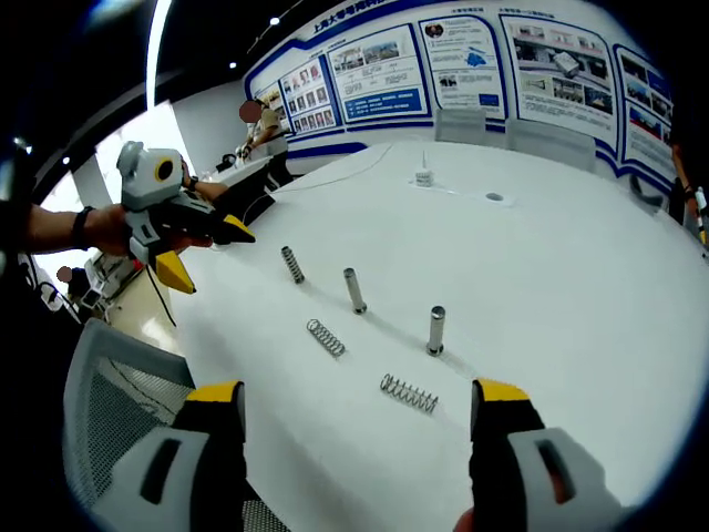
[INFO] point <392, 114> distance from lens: 2.046 m
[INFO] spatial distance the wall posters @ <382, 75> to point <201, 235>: 2.549 m
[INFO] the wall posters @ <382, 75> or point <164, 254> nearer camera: Point <164, 254>
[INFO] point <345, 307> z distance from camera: 0.277 m
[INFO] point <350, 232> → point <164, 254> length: 0.309 m
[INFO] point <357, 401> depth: 0.185 m
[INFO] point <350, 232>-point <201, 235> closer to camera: Point <201, 235>
